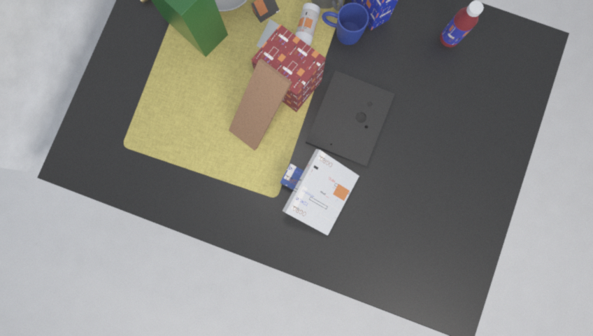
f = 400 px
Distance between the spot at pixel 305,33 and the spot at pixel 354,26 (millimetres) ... 131 mm
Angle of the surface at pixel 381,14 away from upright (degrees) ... 0 deg
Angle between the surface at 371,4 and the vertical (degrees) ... 0 deg
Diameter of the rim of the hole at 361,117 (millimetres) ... 26 mm
